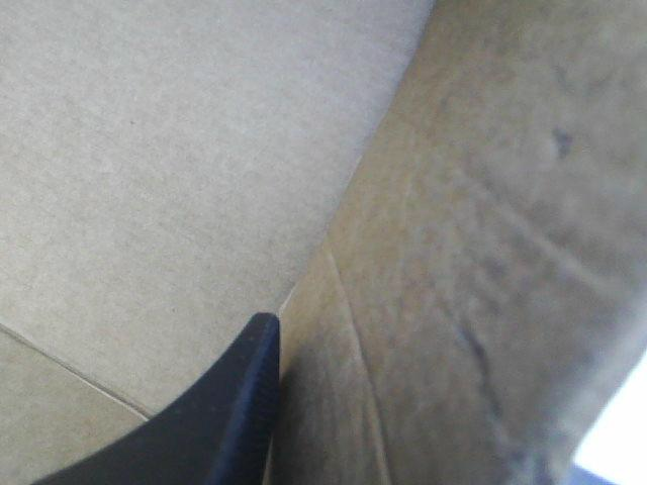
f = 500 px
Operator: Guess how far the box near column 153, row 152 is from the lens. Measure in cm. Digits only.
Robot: 20.7
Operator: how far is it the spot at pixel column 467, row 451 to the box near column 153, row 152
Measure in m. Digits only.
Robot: 0.175
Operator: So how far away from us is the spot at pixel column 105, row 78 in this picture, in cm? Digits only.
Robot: 20.8
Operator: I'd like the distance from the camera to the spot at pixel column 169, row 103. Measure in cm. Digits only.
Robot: 20.5
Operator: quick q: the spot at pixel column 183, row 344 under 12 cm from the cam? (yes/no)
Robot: no
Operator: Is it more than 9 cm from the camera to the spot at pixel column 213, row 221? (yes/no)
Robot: yes
